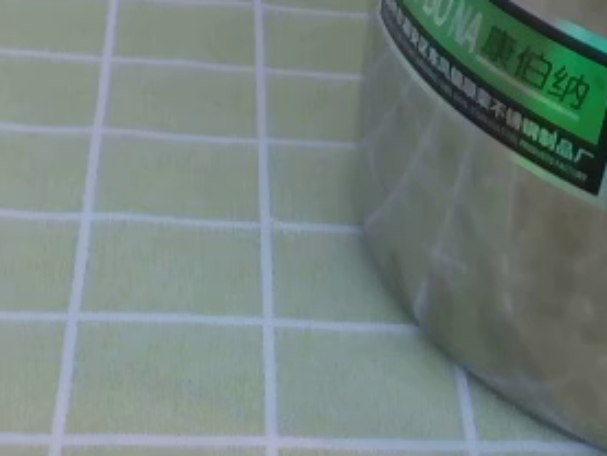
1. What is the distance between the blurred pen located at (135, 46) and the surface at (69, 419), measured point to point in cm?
Not in view.
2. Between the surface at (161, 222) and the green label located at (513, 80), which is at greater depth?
surface at (161, 222)
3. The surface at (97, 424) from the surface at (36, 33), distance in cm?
18.1
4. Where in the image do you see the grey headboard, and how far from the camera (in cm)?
Not in view.
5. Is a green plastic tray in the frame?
No.
